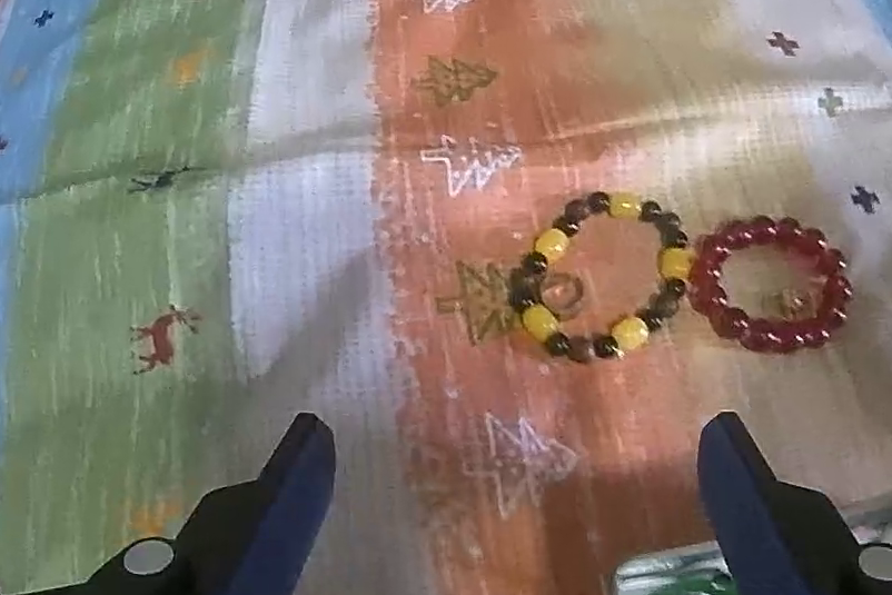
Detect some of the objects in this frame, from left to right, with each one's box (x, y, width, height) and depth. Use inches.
black and yellow bracelet: [509, 191, 185, 172], 11.4 in
red bead bracelet: [690, 216, 163, 138], 11.5 in

